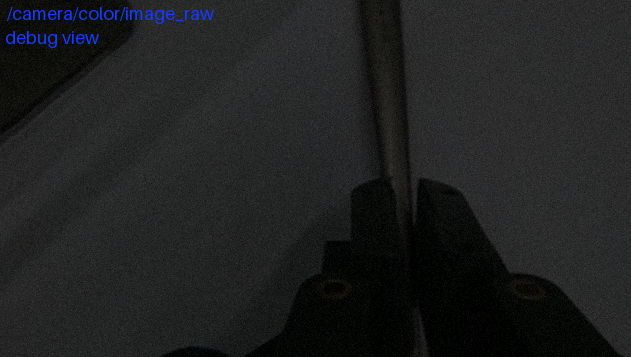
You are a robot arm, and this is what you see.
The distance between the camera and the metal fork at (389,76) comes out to 12.9 cm.
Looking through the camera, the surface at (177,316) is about 10.8 cm away.
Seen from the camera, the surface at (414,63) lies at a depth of 13.4 cm.
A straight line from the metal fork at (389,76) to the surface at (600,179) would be 6.5 cm long.
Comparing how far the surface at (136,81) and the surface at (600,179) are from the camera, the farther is the surface at (136,81).
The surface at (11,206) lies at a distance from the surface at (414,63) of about 11.5 cm.
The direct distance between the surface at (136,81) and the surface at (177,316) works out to 6.9 cm.
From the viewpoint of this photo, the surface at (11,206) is 12.2 cm away.
